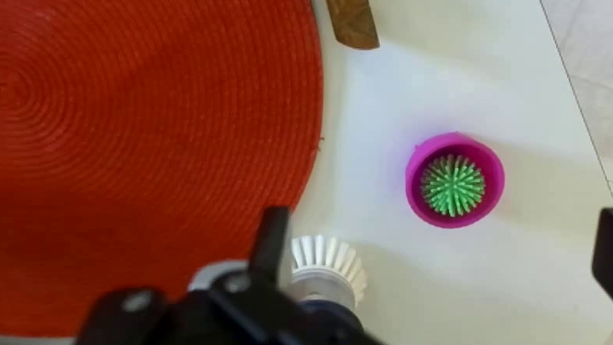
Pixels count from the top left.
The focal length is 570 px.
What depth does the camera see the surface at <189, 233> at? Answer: 0.393 m.
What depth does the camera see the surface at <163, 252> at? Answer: 0.399 m.
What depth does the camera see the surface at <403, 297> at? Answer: 0.422 m.
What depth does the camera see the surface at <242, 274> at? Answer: 0.118 m.
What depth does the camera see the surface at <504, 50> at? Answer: 0.347 m.
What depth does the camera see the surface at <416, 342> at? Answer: 0.439 m.
